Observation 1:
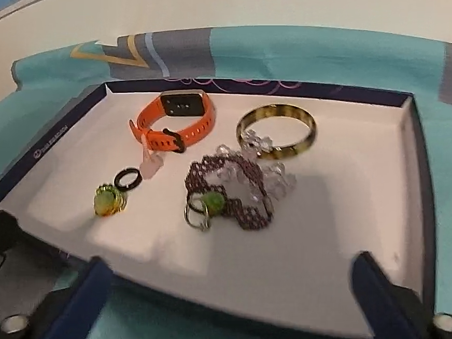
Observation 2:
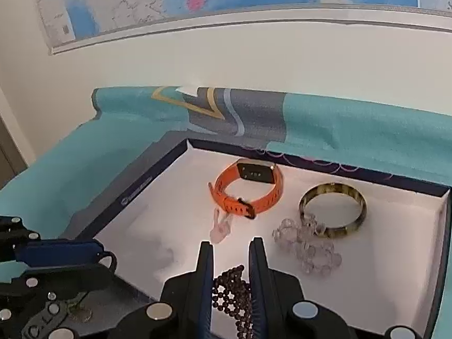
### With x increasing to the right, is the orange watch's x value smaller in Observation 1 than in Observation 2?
yes

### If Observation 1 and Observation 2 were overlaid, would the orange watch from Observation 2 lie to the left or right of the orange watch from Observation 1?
right

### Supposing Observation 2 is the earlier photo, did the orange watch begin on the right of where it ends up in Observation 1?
yes

